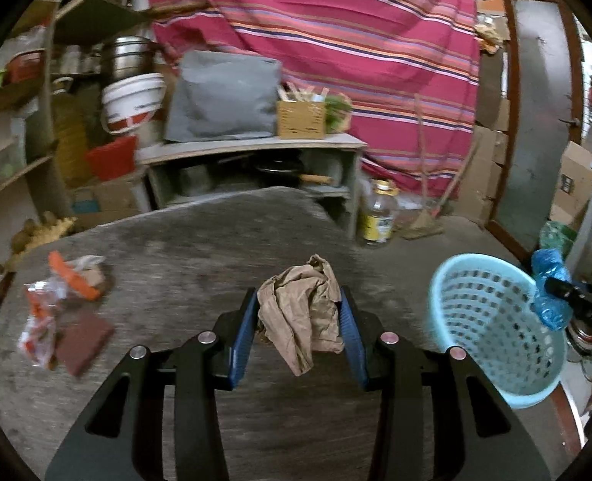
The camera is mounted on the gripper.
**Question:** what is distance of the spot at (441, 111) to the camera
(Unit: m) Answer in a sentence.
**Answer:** That's 1.034 m.

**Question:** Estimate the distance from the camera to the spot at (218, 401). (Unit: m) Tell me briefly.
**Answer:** Depth: 0.154 m.

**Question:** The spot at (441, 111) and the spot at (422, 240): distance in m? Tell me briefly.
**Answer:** roughly 0.781 m

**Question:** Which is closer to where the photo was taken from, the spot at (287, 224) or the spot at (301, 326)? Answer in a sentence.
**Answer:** The nearer one is the spot at (301, 326).

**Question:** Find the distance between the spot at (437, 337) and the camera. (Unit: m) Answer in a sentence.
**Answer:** It's 0.192 m away.

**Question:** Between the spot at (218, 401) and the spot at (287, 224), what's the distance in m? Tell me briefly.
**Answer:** Roughly 0.272 m in a straight line.

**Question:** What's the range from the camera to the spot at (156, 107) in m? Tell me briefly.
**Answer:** Around 0.747 m.

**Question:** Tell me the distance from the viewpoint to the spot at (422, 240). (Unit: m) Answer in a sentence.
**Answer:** I'd estimate 1.200 m.

